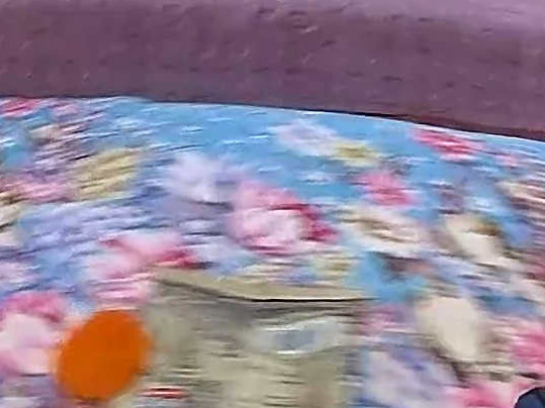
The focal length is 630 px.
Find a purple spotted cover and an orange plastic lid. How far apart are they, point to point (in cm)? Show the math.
Purple spotted cover: at (299, 7), depth ~ 90.6 cm
Orange plastic lid: at (102, 358), depth ~ 23.6 cm
Difference in the image plane ~ 40.1 cm
Depth difference = 90.6 - 23.6 = 67.0 cm
Total distance = sqrt(difference in the image plane**2 + depth difference**2) = sqrt(40.1**2 + 67.0**2) = 78.1 cm
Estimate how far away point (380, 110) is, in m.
0.96
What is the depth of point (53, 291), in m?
0.28
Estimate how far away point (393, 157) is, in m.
0.38
